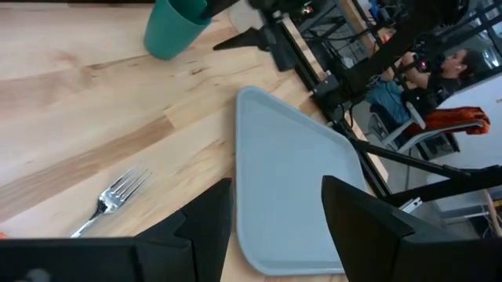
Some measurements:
end effector to the fork located at x=114, y=197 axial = 16.0 cm.
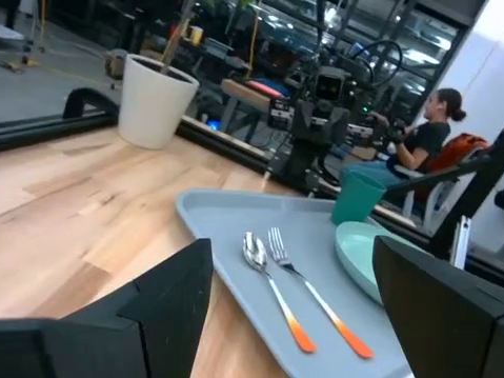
end effector to the spoon handle located at x=305, y=343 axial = 17.5 cm.
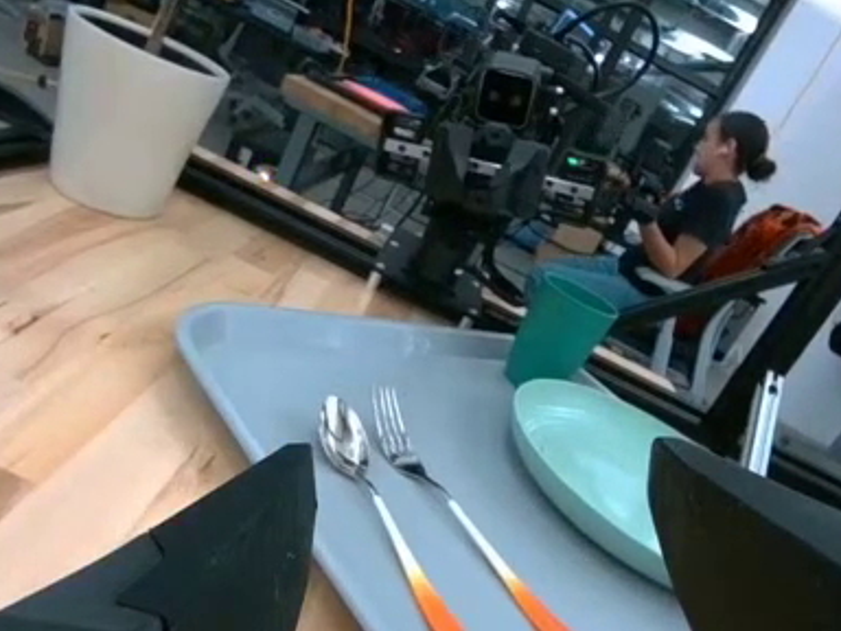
end effector to the fork located at x=393, y=437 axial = 34.0 cm.
